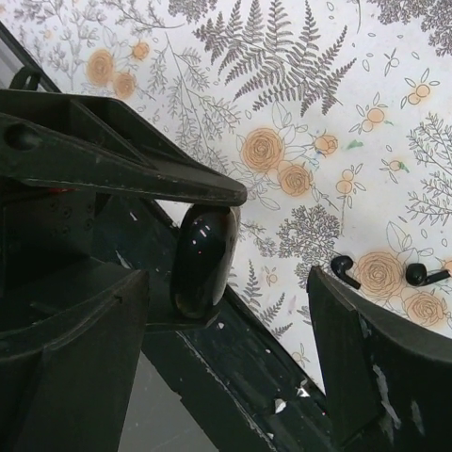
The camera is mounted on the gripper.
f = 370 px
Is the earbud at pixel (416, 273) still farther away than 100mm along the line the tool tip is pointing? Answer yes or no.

no

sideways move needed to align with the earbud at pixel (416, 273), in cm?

right 14.2

